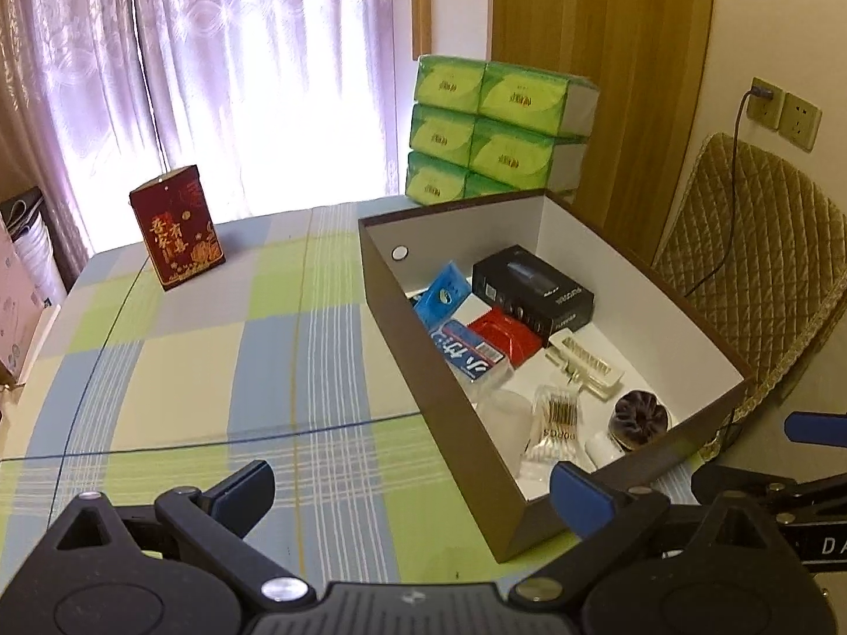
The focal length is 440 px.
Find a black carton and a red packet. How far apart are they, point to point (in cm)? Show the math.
Black carton: at (533, 293), depth ≈ 46.4 cm
Red packet: at (507, 334), depth ≈ 45.4 cm
Offset in the image plane ≈ 5.7 cm
Depth offset = 46.4 − 45.4 = 1.0 cm
Straight-line distance = √(offset in the image plane² + depth offset²) = √(5.7² + 1.0²) = 5.8 cm
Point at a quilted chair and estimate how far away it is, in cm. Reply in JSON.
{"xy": [760, 261], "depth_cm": 58.9}
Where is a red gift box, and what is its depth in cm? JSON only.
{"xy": [177, 229], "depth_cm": 50.5}
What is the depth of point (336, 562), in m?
0.316
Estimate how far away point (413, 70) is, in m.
1.135
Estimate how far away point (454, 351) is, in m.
0.427
